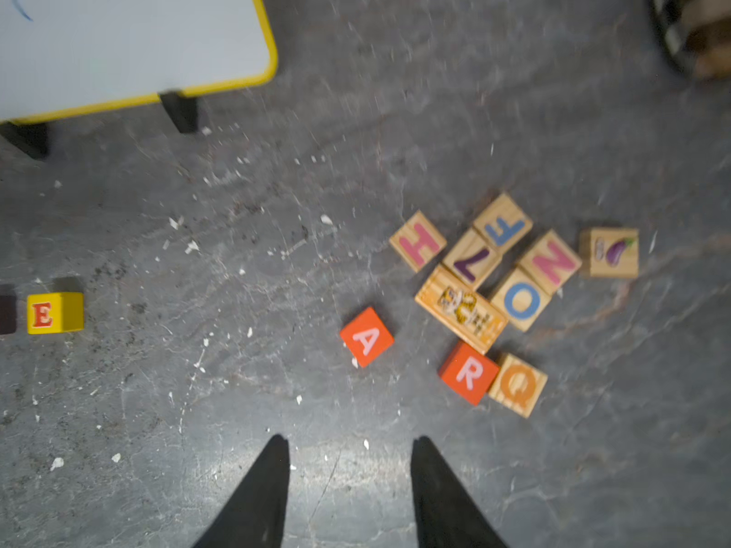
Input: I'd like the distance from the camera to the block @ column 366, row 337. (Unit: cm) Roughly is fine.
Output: Around 22 cm.
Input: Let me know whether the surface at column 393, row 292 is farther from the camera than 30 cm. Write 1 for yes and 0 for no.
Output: 0
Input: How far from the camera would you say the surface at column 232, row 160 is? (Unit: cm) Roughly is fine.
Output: 25 cm.
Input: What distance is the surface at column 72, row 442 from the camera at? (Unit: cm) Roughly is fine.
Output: 24 cm or so.
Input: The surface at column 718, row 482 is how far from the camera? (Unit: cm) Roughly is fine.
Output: Approximately 22 cm.
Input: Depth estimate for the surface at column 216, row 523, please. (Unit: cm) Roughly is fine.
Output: Maybe 6 cm.
